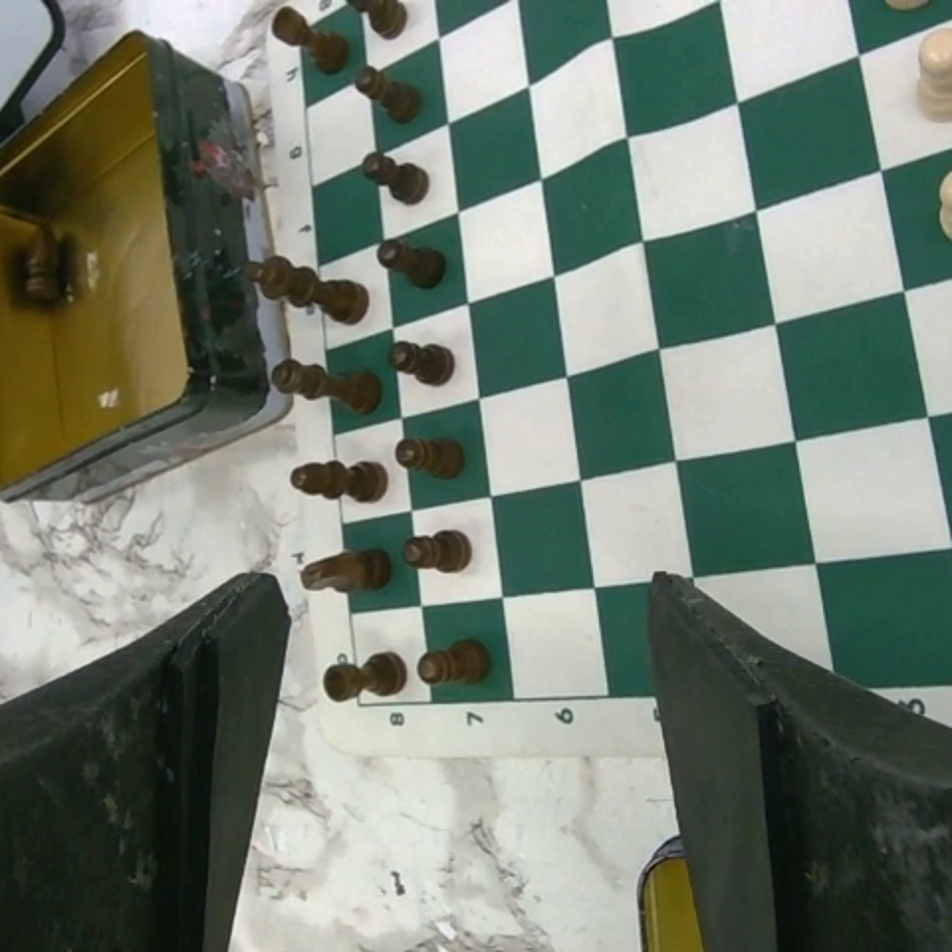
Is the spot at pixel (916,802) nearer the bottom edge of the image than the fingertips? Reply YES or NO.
YES.
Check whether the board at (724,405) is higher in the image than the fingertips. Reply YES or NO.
YES.
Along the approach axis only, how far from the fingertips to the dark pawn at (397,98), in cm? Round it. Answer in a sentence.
The along-axis distance from the fingertips to the dark pawn at (397,98) works out to 25 centimetres.
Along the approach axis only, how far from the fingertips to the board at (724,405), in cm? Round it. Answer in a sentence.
The along-axis distance from the fingertips to the board at (724,405) works out to 11 centimetres.
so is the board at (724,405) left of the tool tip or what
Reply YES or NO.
NO
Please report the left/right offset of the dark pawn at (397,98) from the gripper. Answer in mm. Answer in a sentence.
I need to move sideways to line up with the dark pawn at (397,98), and the move is 32 millimetres to the left.
